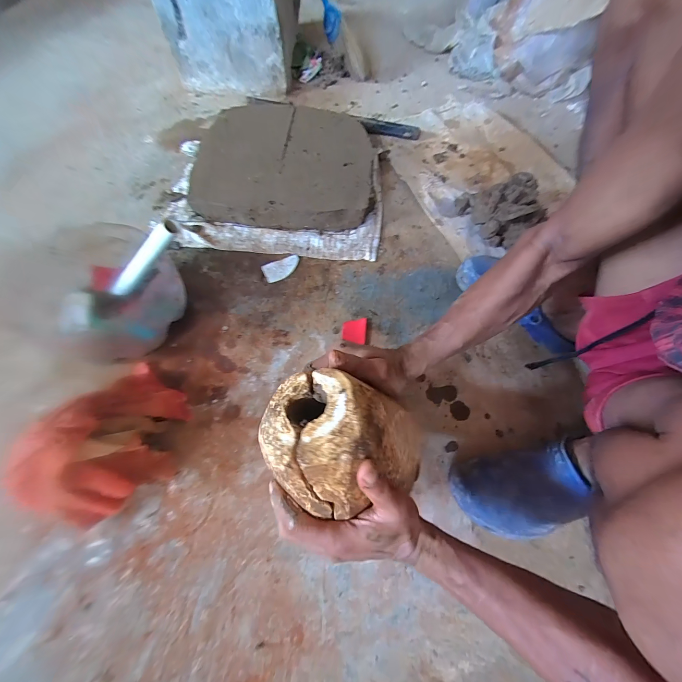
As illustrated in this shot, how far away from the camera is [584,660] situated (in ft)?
0.728

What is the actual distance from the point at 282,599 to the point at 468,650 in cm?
23.9

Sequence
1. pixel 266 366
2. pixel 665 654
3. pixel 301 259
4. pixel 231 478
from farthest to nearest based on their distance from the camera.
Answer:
1. pixel 301 259
2. pixel 266 366
3. pixel 231 478
4. pixel 665 654

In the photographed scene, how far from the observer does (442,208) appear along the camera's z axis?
0.721 m

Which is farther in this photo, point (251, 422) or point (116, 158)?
point (116, 158)

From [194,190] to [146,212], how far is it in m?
0.192

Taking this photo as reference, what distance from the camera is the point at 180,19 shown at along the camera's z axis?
857 millimetres

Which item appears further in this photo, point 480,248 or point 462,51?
point 462,51

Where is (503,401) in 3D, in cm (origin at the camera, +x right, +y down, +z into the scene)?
(28.4, 10.5, 50.7)

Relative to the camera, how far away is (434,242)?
0.676m

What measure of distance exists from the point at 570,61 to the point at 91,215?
4.804 feet

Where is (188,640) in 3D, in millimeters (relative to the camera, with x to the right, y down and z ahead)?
(-189, 372, 361)

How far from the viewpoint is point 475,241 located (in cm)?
67.6

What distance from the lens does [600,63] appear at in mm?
287

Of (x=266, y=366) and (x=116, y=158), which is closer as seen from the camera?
(x=266, y=366)

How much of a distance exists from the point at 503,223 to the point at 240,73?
3.221 ft

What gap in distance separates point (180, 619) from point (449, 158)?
109.1 cm

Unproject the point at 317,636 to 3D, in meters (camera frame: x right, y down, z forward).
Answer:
(-0.029, 0.368, 0.363)

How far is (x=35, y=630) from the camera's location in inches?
13.93

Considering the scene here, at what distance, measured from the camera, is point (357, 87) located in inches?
39.38

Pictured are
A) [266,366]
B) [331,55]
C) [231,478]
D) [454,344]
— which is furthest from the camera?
[331,55]

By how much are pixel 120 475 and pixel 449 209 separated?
0.814m

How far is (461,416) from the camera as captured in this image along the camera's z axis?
493 mm
